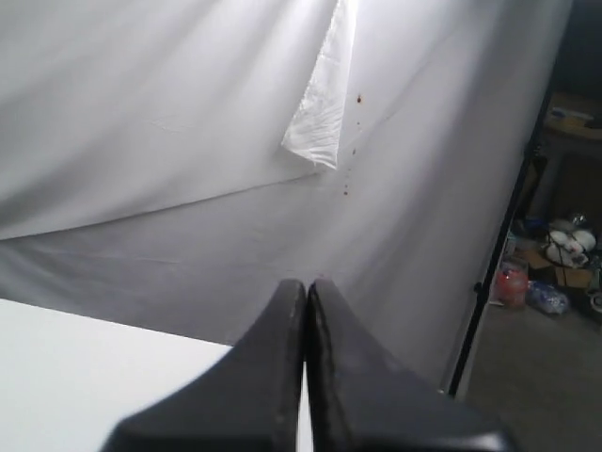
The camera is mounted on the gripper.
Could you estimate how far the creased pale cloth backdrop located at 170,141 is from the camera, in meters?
1.251 meters
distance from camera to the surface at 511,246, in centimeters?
323.4 centimeters
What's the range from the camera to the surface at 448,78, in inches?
48.4 inches
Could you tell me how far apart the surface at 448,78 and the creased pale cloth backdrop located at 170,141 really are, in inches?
29.8 inches
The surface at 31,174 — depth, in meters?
1.263 meters
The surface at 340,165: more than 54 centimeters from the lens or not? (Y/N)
Y
